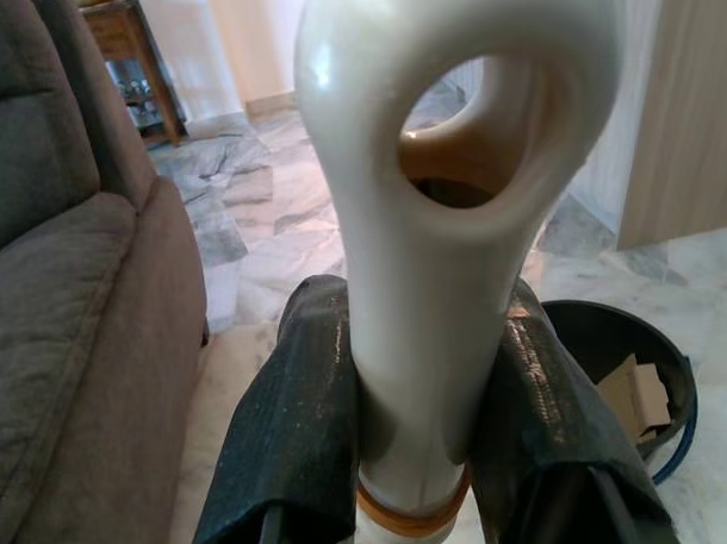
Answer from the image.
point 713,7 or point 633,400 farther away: point 713,7
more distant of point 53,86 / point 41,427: point 53,86
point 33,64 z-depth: 81.3 cm
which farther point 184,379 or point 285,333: point 184,379
